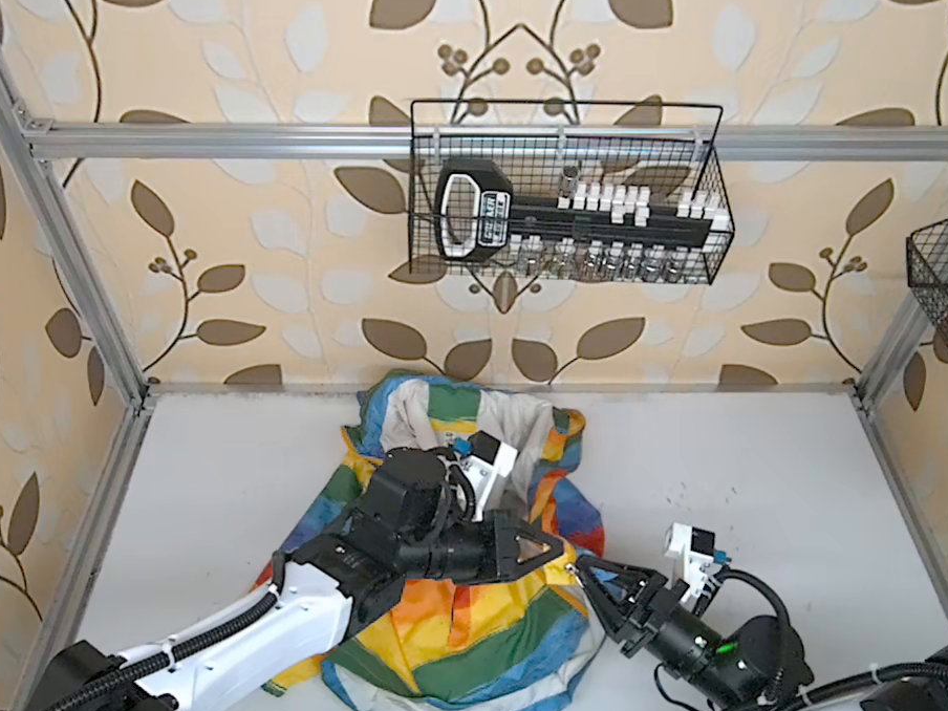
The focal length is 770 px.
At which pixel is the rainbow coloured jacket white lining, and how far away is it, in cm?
(514, 653), 91.8 cm
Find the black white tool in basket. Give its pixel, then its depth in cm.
(477, 211), 84.4 cm
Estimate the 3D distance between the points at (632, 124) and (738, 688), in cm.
65.6
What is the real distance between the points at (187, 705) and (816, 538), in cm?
88.2
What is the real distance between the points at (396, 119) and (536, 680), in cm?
68.0
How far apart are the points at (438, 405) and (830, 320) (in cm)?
60.8
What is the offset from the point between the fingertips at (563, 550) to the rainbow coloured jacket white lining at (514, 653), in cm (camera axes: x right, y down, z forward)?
-3.9, 13.8, 13.6
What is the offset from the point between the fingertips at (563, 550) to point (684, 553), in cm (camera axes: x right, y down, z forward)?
12.4, 0.4, 0.8
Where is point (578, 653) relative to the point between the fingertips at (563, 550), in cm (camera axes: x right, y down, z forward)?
3.3, 13.3, 11.4
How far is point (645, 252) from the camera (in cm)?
87.8
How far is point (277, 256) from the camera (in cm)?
107.7
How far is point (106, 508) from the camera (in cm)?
112.2
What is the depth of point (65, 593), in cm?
105.5
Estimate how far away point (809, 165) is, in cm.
96.6
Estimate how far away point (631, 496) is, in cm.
109.8
